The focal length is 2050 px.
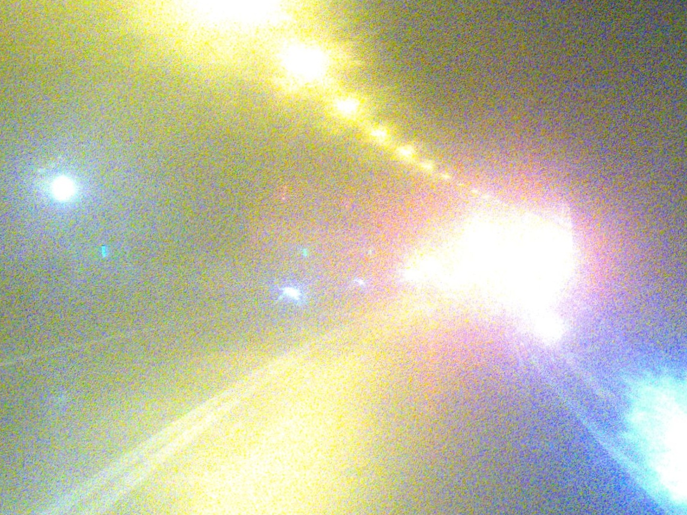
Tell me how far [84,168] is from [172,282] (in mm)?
16949

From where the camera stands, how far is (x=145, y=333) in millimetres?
36530

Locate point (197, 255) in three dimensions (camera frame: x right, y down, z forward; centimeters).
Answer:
(-448, -5, 6310)

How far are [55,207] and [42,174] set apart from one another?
791 millimetres

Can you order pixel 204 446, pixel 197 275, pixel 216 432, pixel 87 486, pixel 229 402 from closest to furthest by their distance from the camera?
pixel 87 486
pixel 204 446
pixel 216 432
pixel 229 402
pixel 197 275

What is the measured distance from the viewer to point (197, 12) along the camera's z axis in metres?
30.9

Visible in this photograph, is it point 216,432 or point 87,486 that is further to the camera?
point 216,432

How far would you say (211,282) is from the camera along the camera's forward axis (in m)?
63.3

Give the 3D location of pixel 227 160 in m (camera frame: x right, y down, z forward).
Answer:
(-3.76, -3.12, 66.42)

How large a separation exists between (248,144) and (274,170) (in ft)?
3.92

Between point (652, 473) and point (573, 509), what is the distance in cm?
187

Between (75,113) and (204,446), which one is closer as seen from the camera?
(204,446)

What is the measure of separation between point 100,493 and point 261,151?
5400 cm

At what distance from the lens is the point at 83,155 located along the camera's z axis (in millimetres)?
45232

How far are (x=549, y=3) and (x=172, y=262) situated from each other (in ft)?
109

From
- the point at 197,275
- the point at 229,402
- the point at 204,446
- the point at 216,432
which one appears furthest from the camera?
the point at 197,275

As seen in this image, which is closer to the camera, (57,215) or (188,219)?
(57,215)

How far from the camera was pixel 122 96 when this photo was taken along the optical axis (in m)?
45.4

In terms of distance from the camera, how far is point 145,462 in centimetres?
1457

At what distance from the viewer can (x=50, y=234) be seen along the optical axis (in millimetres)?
45127

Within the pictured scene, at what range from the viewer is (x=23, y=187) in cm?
4506

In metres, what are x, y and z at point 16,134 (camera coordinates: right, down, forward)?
(-7.13, -2.68, 45.00)

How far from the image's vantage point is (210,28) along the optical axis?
32867 millimetres
